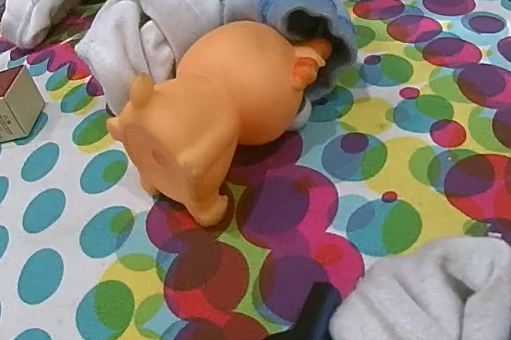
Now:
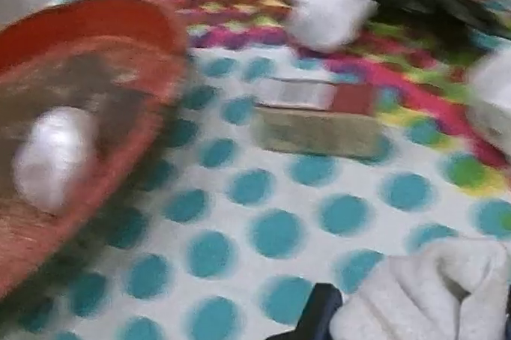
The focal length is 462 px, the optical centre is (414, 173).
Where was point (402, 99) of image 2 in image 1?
[71, 72]
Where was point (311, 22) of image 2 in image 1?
[10, 23]
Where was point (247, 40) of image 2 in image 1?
out of view
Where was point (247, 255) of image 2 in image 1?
out of view
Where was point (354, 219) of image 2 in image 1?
out of view
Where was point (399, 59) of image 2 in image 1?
hidden
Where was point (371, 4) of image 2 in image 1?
out of view
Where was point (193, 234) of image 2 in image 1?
out of view
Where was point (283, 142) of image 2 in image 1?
out of view
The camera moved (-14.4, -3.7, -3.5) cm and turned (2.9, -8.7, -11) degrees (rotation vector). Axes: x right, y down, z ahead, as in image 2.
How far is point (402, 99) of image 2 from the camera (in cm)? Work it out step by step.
Match in image 1: (71, 72)
Lens distortion: too large to triangulate
Estimated depth ≈ 27.3 cm
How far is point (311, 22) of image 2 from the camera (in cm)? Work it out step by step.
Match in image 1: (10, 23)
Lens distortion: too large to triangulate
Estimated depth ≈ 28.5 cm
